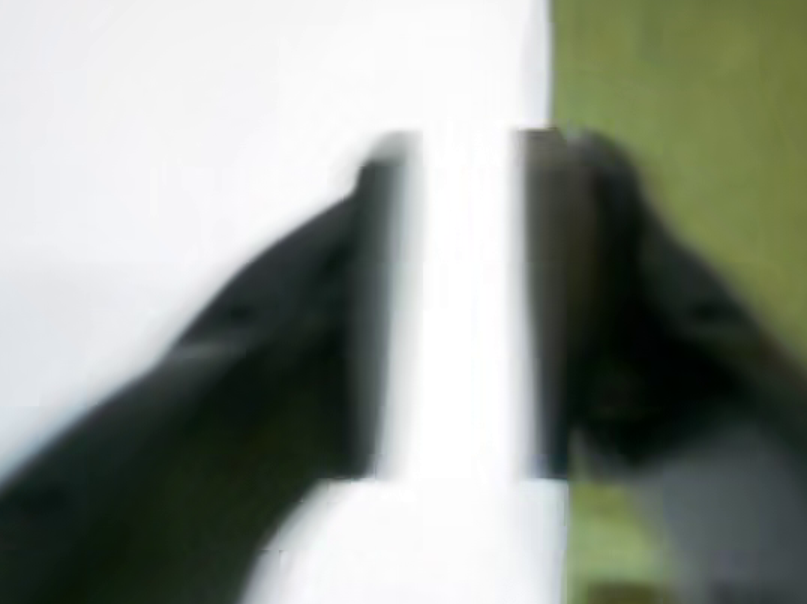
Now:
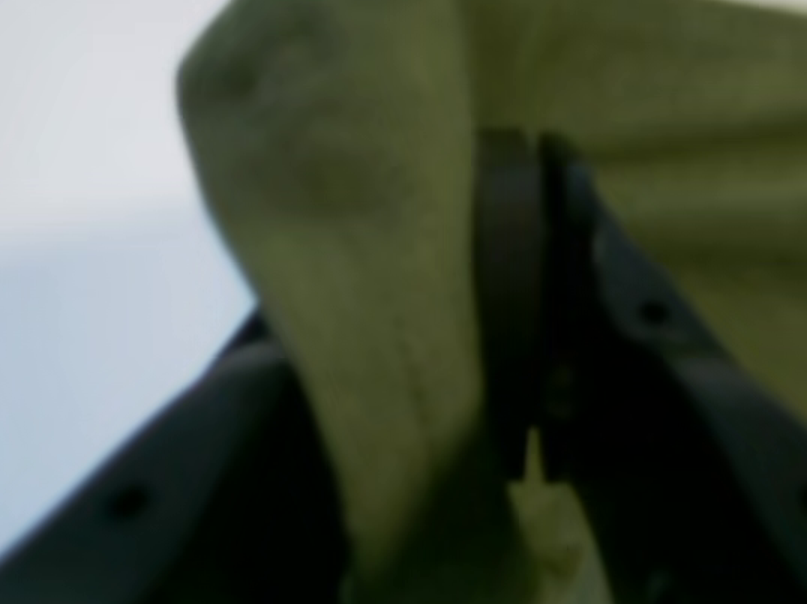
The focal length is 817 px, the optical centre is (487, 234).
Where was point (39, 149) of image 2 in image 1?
out of view
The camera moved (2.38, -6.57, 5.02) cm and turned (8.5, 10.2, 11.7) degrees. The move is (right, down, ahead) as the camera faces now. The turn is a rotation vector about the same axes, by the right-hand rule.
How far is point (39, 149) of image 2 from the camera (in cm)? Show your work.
Same point in image 1: out of view, so can't triangulate
Estimated depth ~ 18.6 cm
